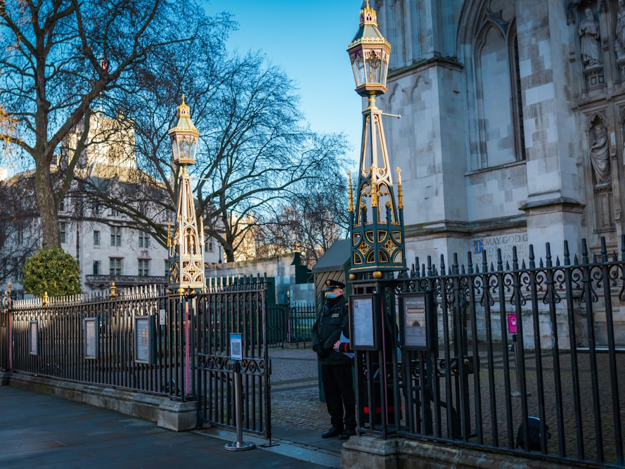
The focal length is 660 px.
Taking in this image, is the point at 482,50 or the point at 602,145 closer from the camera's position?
the point at 602,145

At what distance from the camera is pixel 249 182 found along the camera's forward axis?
31.6 metres

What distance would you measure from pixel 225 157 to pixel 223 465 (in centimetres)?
2507

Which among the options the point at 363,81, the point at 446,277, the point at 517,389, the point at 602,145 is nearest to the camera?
the point at 446,277

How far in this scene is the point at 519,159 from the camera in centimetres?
1960

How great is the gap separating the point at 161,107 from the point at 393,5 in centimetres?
913

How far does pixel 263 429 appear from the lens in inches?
351

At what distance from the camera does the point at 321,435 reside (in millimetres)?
8523

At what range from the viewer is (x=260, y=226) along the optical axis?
113 ft

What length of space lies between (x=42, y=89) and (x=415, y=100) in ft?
40.0

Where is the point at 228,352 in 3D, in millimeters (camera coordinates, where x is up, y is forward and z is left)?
(-1665, 9305, 1189)

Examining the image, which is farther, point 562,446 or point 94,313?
point 94,313

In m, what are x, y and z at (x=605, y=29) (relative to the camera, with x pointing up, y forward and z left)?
(5.39, 17.26, -7.70)

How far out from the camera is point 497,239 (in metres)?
19.1

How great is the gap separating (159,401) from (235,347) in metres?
2.52

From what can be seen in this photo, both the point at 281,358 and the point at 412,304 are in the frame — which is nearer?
the point at 412,304

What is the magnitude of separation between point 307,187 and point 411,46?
12.2 metres

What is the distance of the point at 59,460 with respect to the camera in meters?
7.77

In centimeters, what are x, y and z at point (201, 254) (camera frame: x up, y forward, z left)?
(-34, 1092, 184)

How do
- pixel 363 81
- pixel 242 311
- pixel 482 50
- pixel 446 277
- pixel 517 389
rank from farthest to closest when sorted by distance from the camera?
pixel 482 50 → pixel 517 389 → pixel 242 311 → pixel 363 81 → pixel 446 277

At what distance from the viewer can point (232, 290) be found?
359 inches

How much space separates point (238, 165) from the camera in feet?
103

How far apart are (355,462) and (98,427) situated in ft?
16.2
